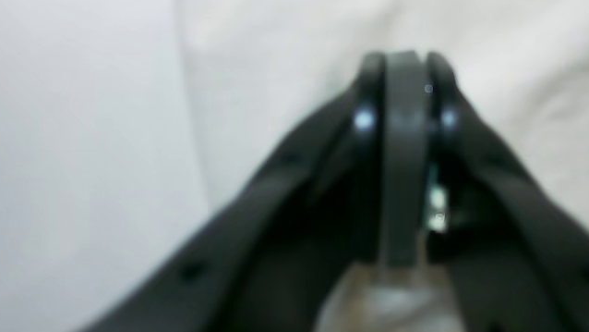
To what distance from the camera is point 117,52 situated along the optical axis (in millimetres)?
149

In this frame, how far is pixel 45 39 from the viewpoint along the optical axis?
0.482 ft

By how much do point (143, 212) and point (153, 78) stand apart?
0.128 ft

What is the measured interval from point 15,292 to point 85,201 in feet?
0.099

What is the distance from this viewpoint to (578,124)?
5.74 inches

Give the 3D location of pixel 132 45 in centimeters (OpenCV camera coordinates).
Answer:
(-4.4, -3.4, 14.9)

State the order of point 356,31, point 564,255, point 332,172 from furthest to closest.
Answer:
point 356,31
point 332,172
point 564,255

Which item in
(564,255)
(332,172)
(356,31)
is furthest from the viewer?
(356,31)

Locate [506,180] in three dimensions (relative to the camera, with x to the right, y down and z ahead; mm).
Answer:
(35, 3, 79)

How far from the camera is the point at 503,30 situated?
0.142m

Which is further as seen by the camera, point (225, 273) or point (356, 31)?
point (356, 31)

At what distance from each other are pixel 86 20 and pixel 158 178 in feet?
0.156

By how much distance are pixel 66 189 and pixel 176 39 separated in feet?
0.168

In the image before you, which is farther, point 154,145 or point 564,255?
point 154,145

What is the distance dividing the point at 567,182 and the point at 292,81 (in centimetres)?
9.2

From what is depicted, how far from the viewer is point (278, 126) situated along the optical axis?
14.1 centimetres

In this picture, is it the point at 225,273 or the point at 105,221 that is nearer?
the point at 225,273

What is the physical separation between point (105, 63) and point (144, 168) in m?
0.031

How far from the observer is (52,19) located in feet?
0.479

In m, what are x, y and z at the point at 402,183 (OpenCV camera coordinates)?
(0.021, 0.003, 0.097)

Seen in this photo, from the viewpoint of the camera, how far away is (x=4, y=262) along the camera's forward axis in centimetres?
15.6

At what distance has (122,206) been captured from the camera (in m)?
0.158

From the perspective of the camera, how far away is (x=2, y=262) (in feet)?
0.513
